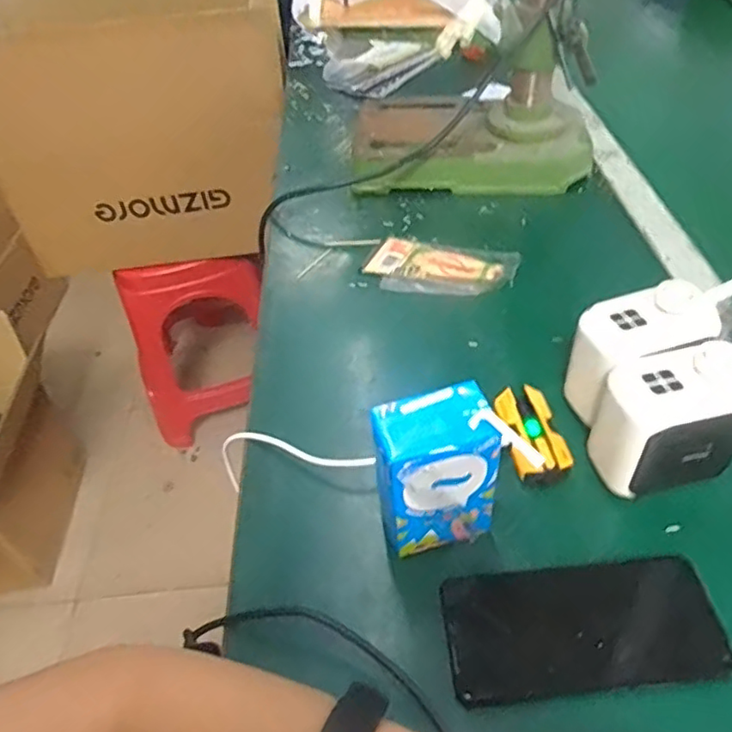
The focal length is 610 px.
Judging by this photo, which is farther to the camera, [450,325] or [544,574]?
[450,325]

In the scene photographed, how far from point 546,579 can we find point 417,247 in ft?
1.240

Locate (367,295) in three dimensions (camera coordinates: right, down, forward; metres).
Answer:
(0.002, -0.068, 0.596)

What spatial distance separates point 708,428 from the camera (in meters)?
0.361

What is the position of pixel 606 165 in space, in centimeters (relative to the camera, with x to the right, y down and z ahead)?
(29.1, -24.2, 74.1)

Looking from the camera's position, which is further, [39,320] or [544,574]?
[39,320]

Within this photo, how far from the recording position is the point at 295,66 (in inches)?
41.95

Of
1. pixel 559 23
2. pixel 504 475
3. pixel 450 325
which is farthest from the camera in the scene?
pixel 559 23

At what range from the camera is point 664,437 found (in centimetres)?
36.1

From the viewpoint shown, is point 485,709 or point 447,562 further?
point 447,562

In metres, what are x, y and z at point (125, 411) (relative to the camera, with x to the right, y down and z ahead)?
(-0.637, 0.121, 1.642)

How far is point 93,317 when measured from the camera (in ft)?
6.347

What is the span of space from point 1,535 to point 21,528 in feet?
0.121

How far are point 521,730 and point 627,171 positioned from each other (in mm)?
638

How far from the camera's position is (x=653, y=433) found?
0.359 m

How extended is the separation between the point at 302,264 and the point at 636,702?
481 mm

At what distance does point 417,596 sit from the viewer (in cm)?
37.2

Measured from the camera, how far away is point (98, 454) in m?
1.633

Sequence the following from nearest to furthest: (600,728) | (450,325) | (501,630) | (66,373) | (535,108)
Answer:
(600,728)
(501,630)
(450,325)
(535,108)
(66,373)

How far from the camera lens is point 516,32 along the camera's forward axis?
0.659m

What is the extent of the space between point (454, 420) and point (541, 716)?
0.164 metres

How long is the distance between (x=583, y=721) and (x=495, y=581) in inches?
3.47

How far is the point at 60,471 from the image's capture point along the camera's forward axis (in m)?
1.214
